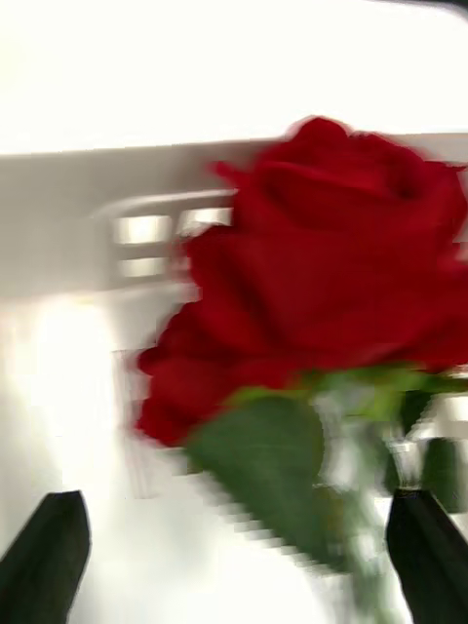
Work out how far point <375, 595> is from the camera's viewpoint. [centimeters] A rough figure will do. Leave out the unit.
20
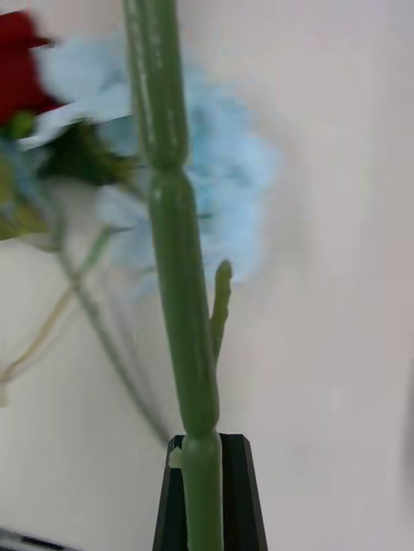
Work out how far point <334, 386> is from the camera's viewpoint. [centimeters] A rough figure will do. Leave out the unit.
25
